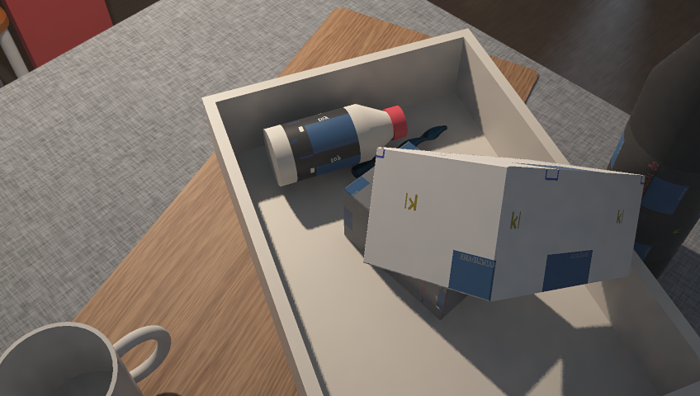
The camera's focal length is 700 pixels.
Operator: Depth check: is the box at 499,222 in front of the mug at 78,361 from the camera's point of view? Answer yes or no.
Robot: Yes.
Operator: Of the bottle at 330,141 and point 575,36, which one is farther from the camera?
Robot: Point 575,36.
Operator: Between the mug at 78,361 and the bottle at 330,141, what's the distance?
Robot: About 26.8 cm.
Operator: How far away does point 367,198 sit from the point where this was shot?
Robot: About 54.9 cm.
